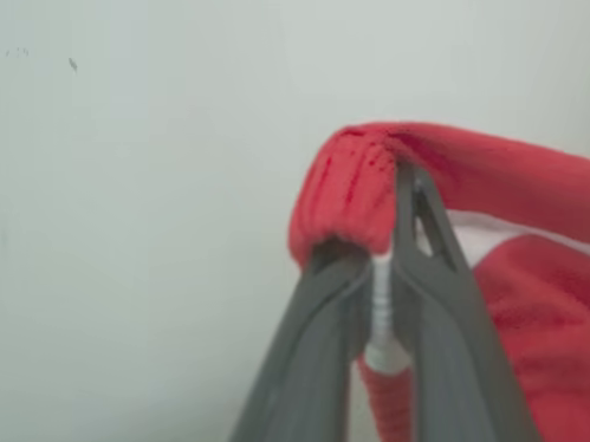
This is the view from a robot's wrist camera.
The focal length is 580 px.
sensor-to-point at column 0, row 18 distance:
43 cm
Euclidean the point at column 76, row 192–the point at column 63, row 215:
2 cm
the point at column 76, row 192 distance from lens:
49 cm
